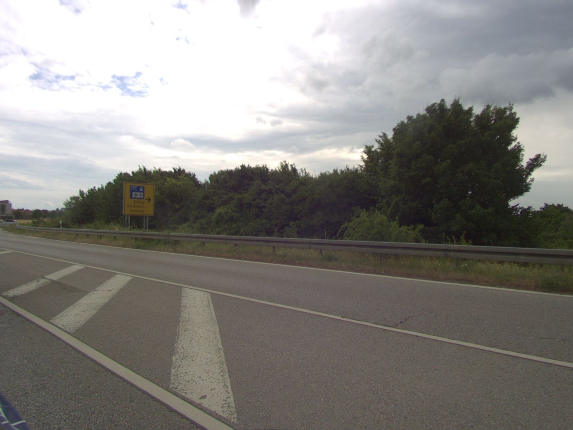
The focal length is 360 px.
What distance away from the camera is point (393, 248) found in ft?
31.1

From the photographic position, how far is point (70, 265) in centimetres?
1121

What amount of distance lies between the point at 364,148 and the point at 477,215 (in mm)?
11189

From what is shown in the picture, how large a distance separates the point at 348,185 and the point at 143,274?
16519 millimetres

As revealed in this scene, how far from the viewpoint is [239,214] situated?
91.1ft

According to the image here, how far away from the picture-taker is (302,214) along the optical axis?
77.6 feet

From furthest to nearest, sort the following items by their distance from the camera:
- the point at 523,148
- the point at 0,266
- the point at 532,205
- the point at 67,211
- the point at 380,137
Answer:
1. the point at 67,211
2. the point at 380,137
3. the point at 532,205
4. the point at 523,148
5. the point at 0,266

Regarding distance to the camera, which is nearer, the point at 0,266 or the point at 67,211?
the point at 0,266

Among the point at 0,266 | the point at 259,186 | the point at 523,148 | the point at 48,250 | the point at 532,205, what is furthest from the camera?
the point at 259,186

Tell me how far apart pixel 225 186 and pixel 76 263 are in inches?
805

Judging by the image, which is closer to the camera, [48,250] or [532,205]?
[48,250]

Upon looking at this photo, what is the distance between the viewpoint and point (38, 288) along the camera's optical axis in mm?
7604

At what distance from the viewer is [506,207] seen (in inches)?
817

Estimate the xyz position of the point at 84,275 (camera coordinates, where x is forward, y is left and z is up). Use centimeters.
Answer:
(911, 526, -154)

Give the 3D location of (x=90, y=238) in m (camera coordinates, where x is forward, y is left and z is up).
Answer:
(22.81, 12.82, -1.51)

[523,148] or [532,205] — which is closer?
[523,148]

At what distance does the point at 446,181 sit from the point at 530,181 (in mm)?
5464

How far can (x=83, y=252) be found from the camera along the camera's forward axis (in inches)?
615

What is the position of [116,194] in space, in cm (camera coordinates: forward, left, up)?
(3486, 1693, 202)

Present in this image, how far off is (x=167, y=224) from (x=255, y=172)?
9.65m

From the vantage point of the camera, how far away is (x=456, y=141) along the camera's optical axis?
767 inches

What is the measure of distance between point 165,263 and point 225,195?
19.5 m

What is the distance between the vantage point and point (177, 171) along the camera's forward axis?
1556 inches
